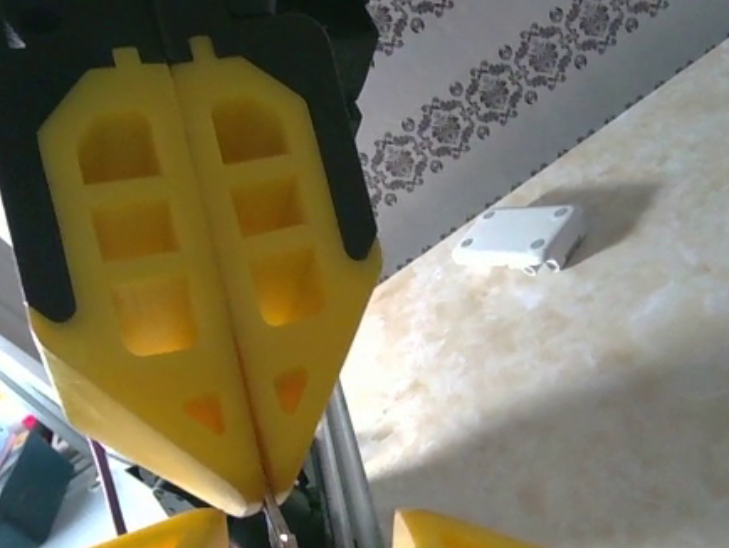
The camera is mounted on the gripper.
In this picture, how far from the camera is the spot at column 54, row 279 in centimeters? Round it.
8 centimetres

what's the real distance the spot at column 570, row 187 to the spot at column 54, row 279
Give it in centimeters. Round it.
60 centimetres

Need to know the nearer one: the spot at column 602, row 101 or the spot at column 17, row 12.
the spot at column 17, row 12

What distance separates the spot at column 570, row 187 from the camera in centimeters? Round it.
63 centimetres

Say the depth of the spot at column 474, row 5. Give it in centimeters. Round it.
67 centimetres

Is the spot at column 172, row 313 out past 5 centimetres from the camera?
yes

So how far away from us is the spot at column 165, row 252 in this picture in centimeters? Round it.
9 centimetres

